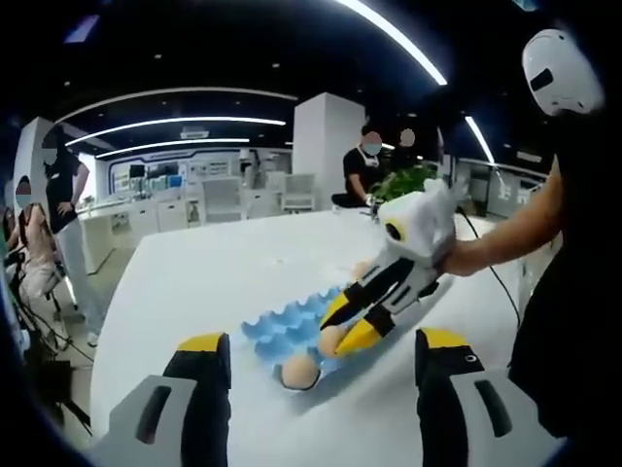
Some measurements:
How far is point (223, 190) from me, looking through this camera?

Maybe 1.879 meters.

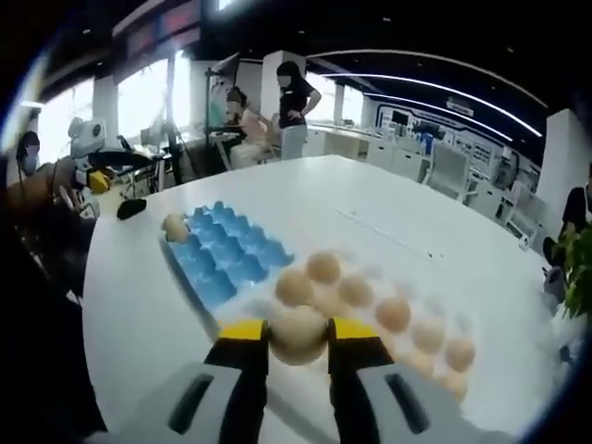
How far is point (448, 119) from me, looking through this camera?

Maybe 4.094 meters.

